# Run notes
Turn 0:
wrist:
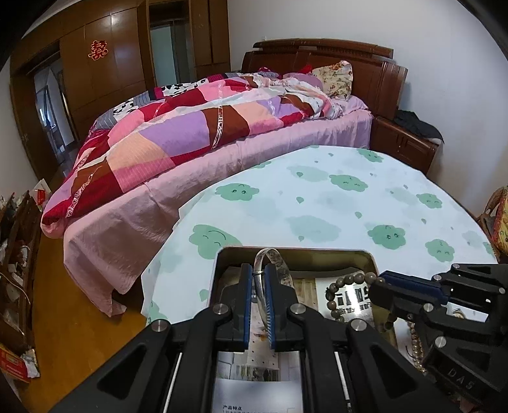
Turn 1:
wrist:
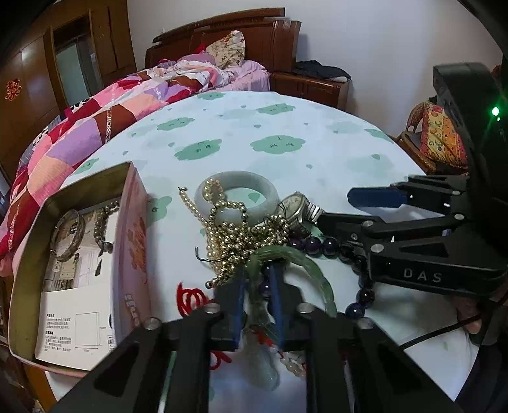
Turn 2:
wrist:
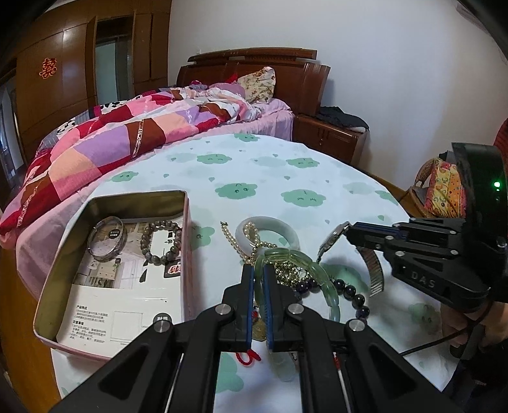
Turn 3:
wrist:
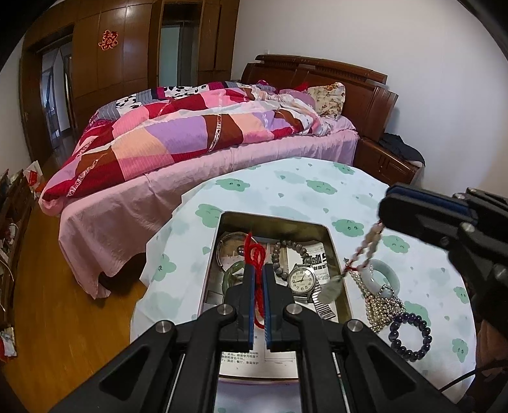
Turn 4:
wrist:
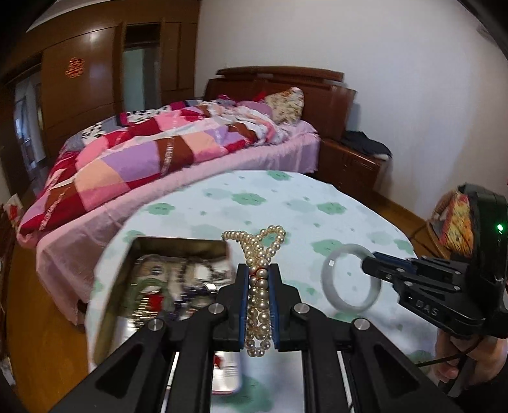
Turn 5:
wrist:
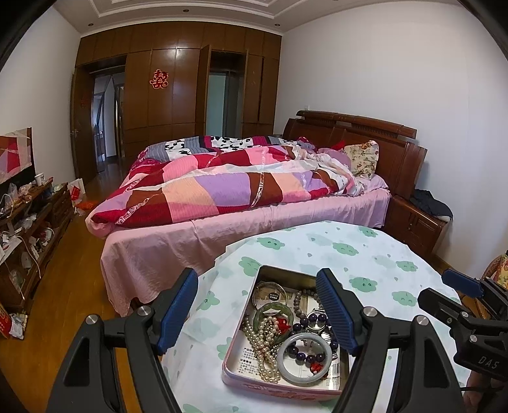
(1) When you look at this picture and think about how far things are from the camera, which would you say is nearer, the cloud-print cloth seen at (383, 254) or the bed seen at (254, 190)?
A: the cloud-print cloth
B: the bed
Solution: A
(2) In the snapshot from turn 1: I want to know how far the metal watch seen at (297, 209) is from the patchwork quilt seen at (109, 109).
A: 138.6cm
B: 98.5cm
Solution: B
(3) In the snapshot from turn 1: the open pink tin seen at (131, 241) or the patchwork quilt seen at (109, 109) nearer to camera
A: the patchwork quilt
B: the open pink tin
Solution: B
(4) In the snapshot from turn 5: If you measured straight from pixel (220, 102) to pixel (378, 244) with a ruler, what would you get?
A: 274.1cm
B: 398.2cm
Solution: B
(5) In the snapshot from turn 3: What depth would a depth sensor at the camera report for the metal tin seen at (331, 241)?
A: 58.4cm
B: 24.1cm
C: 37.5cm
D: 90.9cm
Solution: B
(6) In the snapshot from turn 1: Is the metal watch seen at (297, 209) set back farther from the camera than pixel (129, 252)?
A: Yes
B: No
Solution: A
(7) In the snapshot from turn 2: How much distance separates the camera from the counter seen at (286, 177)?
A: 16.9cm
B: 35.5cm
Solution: B
